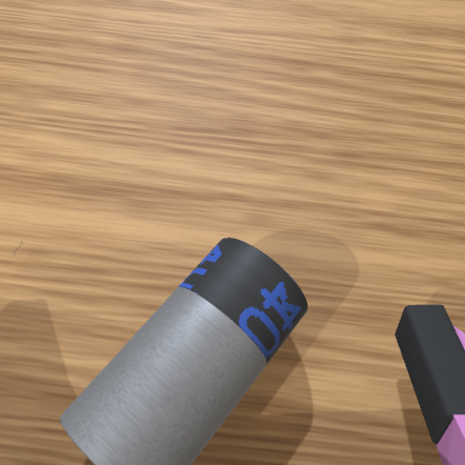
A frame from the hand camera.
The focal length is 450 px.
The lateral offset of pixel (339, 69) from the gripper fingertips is 4.7 centimetres to the right.
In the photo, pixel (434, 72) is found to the right of the gripper.
